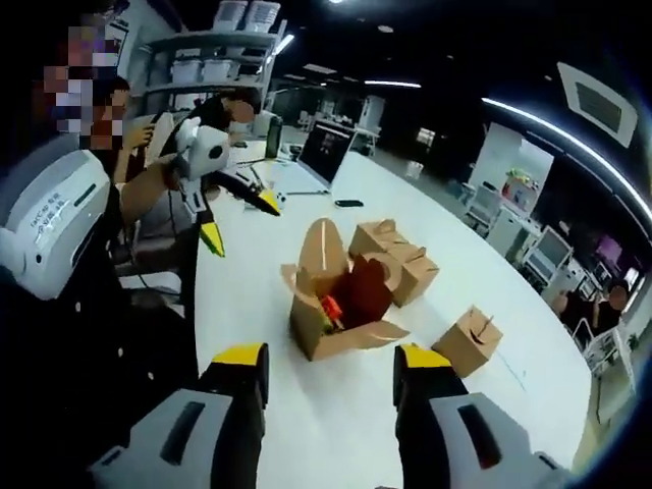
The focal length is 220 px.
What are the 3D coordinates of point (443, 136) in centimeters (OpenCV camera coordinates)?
(276.8, -269.5, 427.1)

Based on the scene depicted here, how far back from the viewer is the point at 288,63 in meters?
4.159

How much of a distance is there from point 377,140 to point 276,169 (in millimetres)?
5218

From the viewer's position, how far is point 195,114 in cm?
89.8

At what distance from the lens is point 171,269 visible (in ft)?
2.454

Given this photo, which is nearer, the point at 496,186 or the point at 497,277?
the point at 497,277

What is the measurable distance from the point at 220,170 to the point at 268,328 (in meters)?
0.266

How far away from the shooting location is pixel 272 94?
4719 mm

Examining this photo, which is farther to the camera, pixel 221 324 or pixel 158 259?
pixel 158 259

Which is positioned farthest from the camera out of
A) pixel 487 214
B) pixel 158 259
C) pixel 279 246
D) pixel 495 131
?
pixel 495 131

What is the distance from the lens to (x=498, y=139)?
135.74 inches

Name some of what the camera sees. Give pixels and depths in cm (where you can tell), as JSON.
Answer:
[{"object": "open box", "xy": [341, 306]}, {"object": "laptop", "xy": [321, 155], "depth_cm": 86.0}]

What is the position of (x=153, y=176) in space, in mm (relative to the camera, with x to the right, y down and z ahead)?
(-307, -119, 263)

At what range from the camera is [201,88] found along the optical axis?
1.371 meters

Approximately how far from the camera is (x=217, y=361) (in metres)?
0.081

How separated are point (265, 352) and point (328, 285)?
24.5 cm

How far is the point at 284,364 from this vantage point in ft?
0.906

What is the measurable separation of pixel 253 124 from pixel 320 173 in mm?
1713
